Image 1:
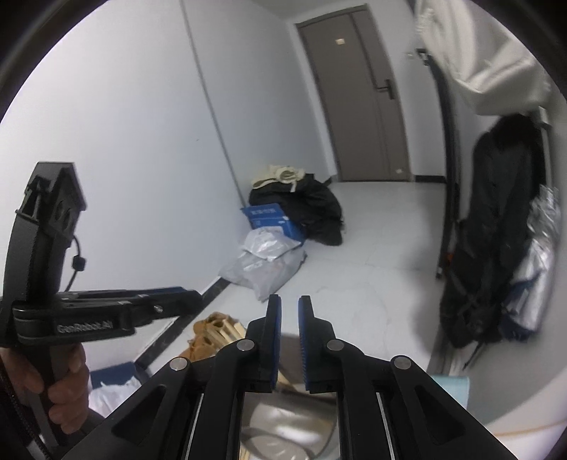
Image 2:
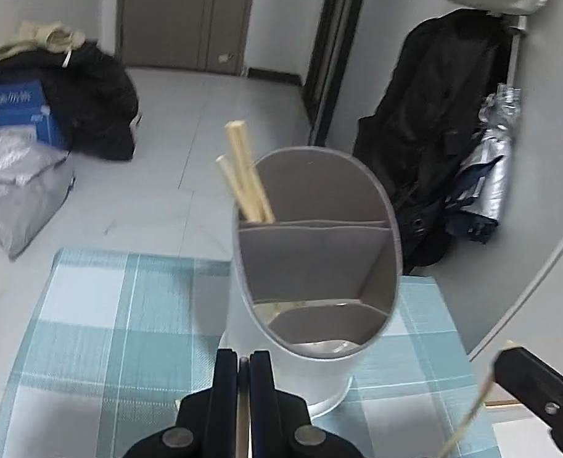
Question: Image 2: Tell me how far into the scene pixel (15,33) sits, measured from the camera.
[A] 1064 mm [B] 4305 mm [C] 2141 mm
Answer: A

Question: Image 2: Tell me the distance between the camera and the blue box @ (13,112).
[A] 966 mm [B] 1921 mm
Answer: A

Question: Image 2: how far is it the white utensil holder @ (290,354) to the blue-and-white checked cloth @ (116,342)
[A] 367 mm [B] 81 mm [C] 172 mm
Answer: C

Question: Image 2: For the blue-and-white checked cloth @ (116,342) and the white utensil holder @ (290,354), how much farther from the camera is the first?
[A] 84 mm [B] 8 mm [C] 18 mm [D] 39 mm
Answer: A

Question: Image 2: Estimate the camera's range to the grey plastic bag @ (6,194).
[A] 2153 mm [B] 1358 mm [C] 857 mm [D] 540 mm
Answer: C

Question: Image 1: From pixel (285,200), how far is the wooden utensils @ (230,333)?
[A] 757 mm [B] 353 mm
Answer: A

